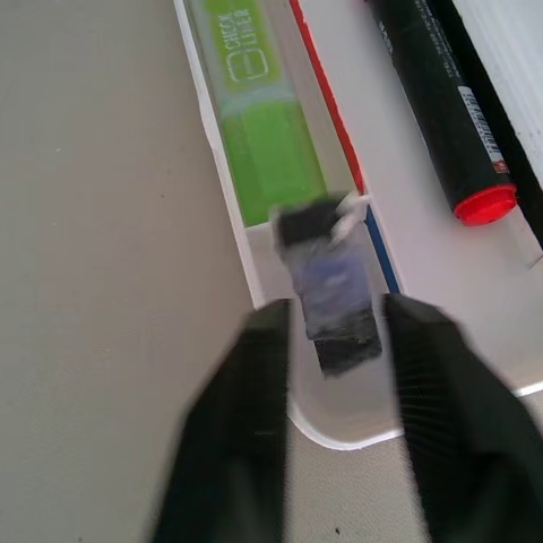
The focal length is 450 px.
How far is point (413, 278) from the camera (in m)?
0.138
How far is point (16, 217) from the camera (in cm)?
15.5
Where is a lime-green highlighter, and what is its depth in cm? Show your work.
Location: (265, 130)
Opposite edges: (218, 113), (295, 92)
Size in the image = sqrt((295 - 218)^2 + (113 - 92)^2) = 80 px
Real size ≈ 2.5 cm
Distance = focal length * real size / size in the image = 450 * 2.5 / 80 = 14.1 cm
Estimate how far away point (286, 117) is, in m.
0.136
